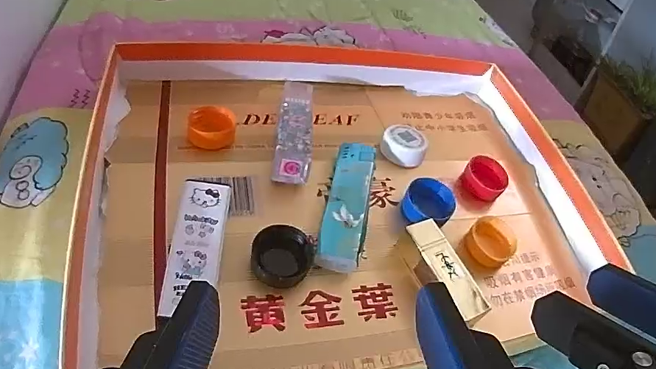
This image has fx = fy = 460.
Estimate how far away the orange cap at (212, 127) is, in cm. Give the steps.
Actual size ≈ 3.0 cm
Endpoints: (187, 126), (235, 129)
Apparent size = √((235 - 187)² + (129 - 126)²) = 48 px
Distance from the camera = focal length · actual size / apparent size = 460 · 3.0 / 48 = 28.8 cm
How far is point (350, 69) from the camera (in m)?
0.334
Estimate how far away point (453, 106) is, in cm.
35.3
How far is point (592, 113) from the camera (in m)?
1.333
